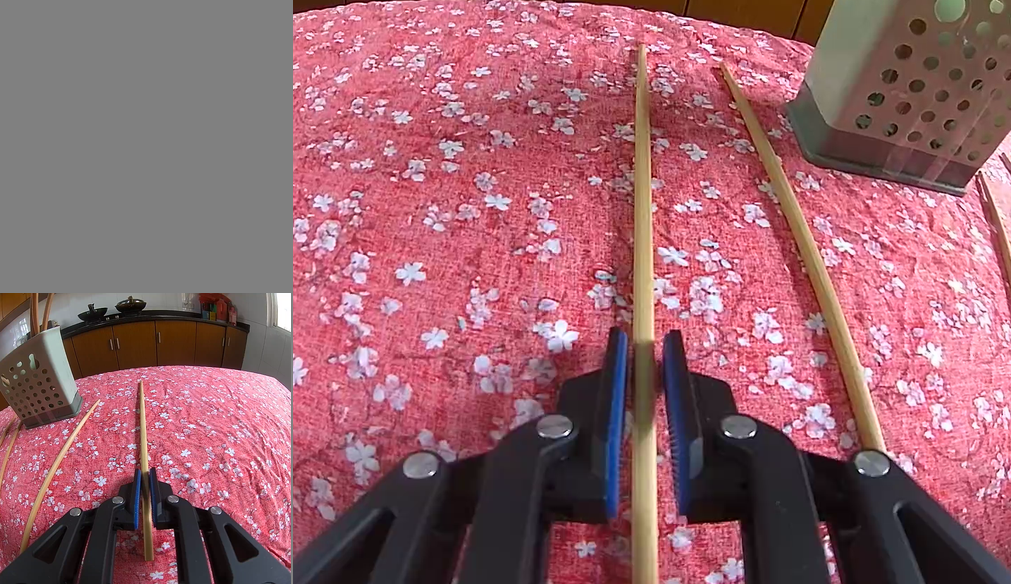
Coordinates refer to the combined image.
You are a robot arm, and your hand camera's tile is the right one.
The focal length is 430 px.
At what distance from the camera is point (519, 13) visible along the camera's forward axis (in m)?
0.24

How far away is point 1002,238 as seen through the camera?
201 mm

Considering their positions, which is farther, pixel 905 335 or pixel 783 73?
pixel 783 73

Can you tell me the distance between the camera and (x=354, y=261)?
5.00 inches

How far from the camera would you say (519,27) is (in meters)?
0.23

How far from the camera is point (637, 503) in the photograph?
107mm

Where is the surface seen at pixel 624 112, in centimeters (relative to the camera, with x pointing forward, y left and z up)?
(19.6, 1.3, 8.6)

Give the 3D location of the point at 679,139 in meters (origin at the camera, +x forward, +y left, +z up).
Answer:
(0.192, -0.013, 0.070)

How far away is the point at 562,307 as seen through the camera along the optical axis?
0.445 feet

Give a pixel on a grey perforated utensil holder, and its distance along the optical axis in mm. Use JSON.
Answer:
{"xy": [927, 69], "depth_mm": 149}

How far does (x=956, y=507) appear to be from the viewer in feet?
0.38

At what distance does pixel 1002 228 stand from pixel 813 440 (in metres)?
0.20

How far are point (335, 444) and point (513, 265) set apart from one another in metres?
0.08

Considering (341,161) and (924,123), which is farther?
(924,123)

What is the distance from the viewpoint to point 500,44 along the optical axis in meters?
0.21

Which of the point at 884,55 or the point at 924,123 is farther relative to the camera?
the point at 924,123

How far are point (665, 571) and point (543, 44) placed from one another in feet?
0.86

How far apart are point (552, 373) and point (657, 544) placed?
5.8 centimetres
